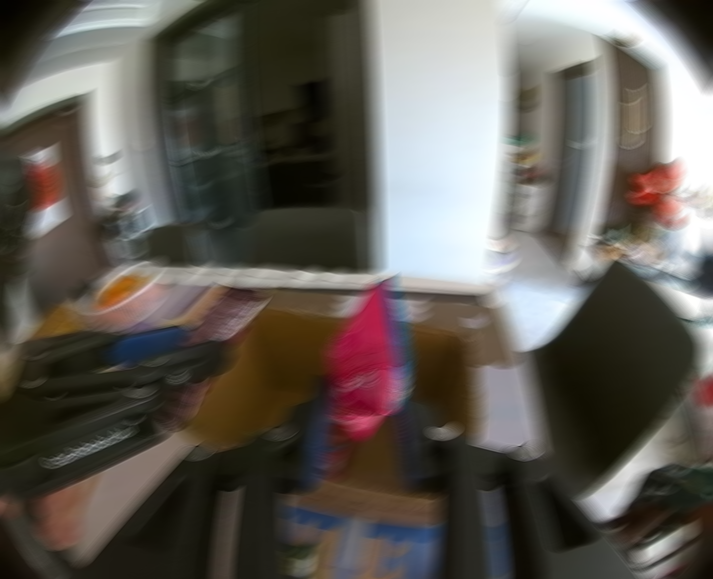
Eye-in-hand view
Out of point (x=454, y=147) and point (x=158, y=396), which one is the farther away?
Point (x=454, y=147)

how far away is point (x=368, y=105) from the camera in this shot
38.2 inches

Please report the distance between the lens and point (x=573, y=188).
85.4 inches

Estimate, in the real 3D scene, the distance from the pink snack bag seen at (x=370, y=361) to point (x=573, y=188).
134.9 inches

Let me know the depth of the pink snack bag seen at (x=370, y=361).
4.0 inches

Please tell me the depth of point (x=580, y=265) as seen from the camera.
72.0 inches

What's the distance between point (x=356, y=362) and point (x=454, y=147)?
48.5 inches

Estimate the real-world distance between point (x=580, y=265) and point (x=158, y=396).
106.1 inches

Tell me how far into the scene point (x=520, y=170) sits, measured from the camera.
108.1 inches

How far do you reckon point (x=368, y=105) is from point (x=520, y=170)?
110.0 inches

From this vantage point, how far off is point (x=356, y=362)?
4.1 inches

